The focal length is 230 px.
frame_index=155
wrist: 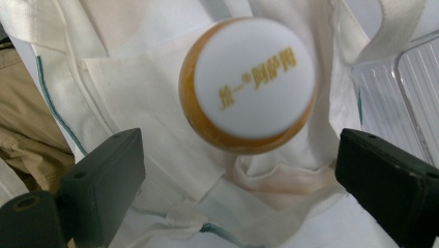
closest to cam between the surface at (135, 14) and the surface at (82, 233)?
surface at (82, 233)
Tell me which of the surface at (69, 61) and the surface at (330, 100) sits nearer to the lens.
surface at (330, 100)
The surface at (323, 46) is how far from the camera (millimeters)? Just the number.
133
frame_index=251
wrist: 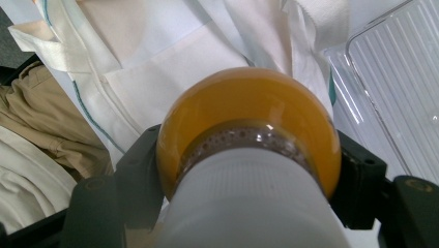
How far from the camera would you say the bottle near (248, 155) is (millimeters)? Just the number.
63
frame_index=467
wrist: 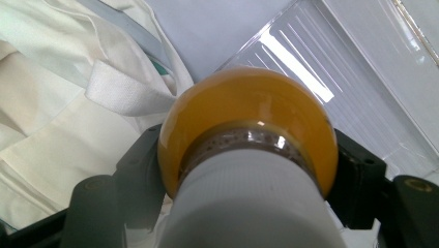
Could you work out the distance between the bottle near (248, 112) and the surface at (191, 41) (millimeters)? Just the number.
190
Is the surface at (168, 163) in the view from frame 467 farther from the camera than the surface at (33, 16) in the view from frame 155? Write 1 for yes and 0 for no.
0
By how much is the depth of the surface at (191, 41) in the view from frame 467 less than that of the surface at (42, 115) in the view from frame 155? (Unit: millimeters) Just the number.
78
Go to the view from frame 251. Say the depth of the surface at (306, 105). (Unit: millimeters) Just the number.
76
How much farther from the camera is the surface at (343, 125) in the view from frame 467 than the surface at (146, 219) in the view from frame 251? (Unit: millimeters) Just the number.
181
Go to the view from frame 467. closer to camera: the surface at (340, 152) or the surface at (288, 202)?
surface at (288, 202)
